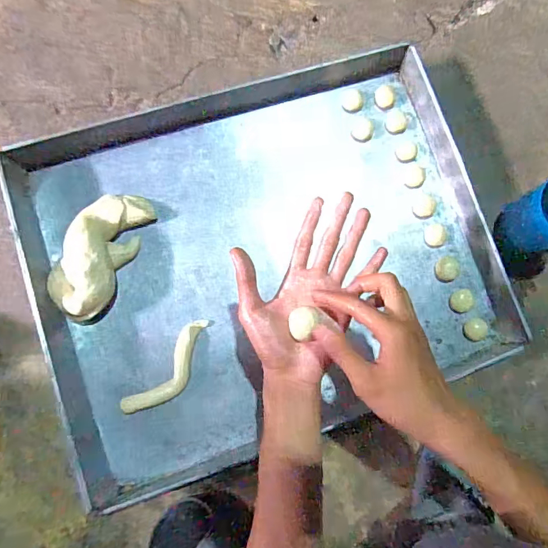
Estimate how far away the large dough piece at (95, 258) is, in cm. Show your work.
Edge pixels: (138, 196), (71, 319)
True size ~ 16.0 cm
Size in the image = sqrt((138 - 71)**2 + (319 - 196)**2) = 140 px
Focal length ~ 430 px
Distance from the camera = focal length * true size / size in the image = 430 * 16.0 / 140 = 49.1 cm
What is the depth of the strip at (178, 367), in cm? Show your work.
Edge pixels: (211, 321), (131, 414)
True size ~ 14.1 cm
Size in the image = sqrt((211 - 131)**2 + (414 - 321)**2) = 123 px
Distance from the camera = focal length * true size / size in the image = 430 * 14.1 / 123 = 49.3 cm
